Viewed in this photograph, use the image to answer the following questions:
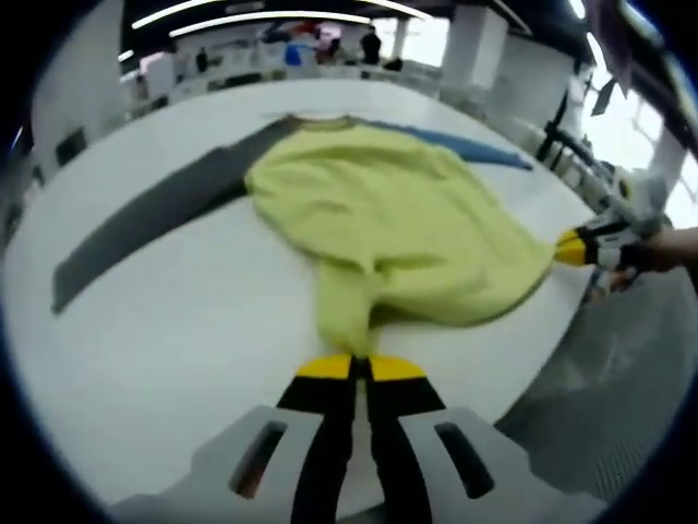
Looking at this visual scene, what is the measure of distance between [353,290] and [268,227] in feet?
0.31

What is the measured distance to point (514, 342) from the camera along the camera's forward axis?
5.72 inches

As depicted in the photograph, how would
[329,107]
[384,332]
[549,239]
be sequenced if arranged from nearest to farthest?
1. [384,332]
2. [549,239]
3. [329,107]

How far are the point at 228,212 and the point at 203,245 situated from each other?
44mm

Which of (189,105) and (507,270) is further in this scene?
(189,105)

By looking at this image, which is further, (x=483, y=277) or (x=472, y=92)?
(x=472, y=92)

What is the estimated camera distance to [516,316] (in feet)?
0.53

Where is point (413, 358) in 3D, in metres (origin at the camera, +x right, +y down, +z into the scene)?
(0.035, 0.065, 0.133)

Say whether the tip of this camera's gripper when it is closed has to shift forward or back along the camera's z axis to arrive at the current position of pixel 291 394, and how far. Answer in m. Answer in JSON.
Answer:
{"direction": "back", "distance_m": 0.055}

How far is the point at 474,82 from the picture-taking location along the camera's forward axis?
2.84 metres

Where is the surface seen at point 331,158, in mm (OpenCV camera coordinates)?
(-32, -113, 256)

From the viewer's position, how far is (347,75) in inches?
73.24

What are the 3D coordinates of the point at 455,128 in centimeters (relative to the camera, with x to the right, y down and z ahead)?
(25.6, -33.4, 51.1)

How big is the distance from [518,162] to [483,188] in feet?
0.99

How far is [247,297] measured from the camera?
0.471 ft

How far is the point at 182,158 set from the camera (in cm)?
26.0

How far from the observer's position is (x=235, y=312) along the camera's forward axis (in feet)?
0.44

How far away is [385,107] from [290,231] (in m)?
0.53

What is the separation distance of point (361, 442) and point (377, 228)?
154mm

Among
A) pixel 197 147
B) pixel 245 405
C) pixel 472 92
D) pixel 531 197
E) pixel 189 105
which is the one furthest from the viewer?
pixel 472 92

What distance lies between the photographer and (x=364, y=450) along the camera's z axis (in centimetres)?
9.3

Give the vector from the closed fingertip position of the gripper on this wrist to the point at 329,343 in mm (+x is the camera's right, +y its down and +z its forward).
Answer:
(-15, 3, 8)

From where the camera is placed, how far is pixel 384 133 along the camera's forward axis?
350 mm

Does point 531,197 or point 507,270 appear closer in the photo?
point 507,270

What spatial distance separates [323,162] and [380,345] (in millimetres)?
202

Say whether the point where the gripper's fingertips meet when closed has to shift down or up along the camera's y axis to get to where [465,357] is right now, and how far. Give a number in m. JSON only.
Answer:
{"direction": "down", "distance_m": 0.020}

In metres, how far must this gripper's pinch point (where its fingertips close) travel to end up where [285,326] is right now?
0.04
